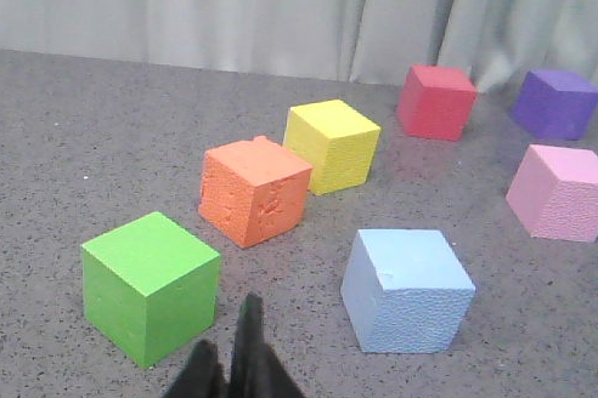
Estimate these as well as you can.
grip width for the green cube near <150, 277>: 9.0 centimetres
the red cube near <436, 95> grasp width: 7.6 centimetres
